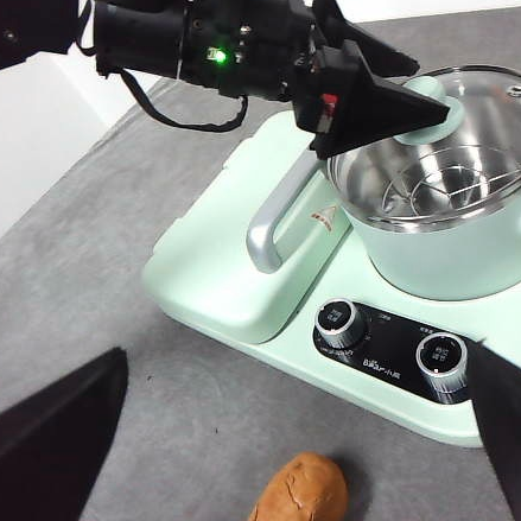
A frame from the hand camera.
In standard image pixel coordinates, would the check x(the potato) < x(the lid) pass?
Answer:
yes
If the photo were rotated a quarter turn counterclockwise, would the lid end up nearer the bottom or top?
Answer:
top
